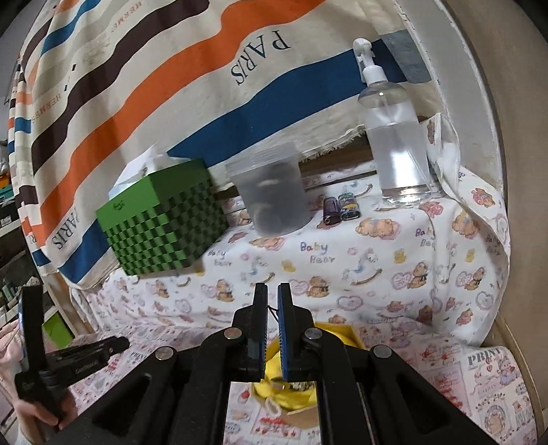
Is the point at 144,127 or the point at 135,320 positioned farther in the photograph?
the point at 135,320

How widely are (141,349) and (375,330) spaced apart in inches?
16.05

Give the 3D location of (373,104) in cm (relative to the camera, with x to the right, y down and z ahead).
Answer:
(11.9, -14.1, 22.0)

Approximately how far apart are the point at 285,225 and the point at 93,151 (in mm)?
393

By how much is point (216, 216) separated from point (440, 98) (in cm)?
36.7

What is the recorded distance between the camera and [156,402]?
40 millimetres

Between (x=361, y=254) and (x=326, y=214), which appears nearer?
(x=361, y=254)

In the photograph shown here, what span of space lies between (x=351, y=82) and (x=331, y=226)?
195 mm

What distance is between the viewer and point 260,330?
0.079m

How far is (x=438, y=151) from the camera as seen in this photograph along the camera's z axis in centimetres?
19.5

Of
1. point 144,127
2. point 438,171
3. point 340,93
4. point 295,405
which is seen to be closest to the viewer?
point 295,405

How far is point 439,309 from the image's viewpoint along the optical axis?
0.664ft

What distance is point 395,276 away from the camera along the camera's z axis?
0.752 ft

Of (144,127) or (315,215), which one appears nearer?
(315,215)

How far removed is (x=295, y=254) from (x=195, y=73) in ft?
1.021

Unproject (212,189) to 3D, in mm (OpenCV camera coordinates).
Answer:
(-104, -57, 367)

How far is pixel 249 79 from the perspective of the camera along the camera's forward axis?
0.274 meters

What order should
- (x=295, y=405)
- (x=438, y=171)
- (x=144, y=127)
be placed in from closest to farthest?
(x=295, y=405) < (x=438, y=171) < (x=144, y=127)

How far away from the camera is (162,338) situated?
13.40 inches

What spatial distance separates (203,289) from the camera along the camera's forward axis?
0.313m

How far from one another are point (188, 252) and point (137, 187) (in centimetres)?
11.2

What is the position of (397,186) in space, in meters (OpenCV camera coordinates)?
(0.155, -0.046, 0.248)

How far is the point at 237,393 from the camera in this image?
20.9cm
